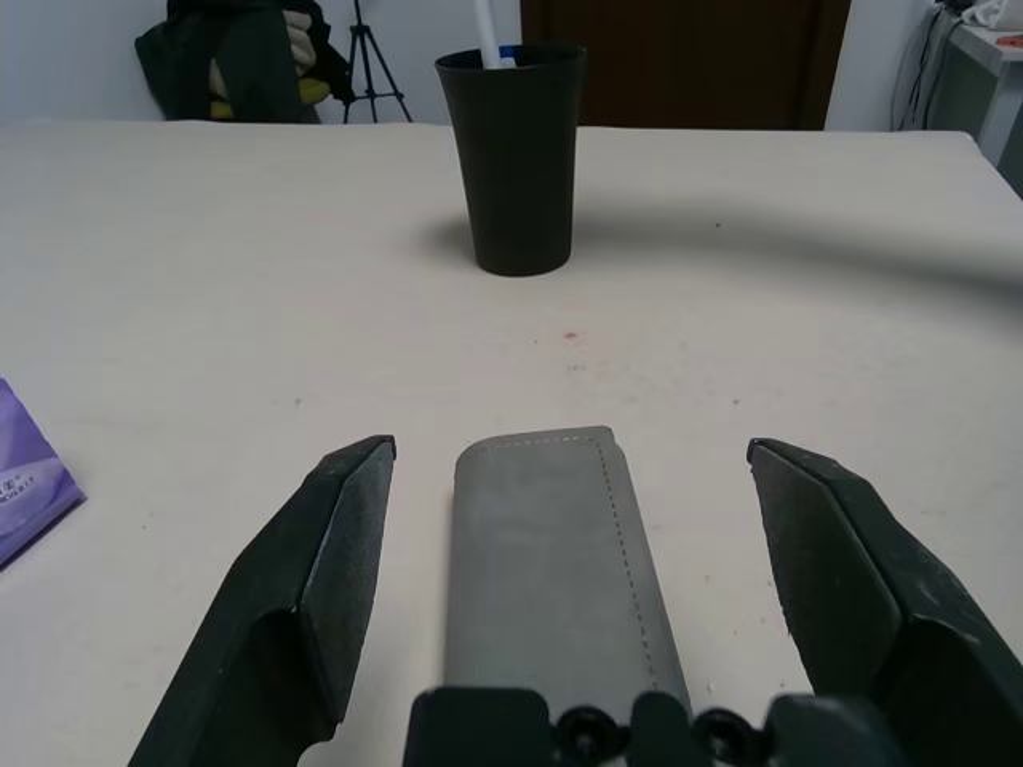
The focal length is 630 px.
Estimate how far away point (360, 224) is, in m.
0.469
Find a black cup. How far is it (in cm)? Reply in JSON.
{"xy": [513, 115], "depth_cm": 31.3}
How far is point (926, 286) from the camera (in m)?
0.329
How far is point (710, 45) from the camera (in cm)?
179.5
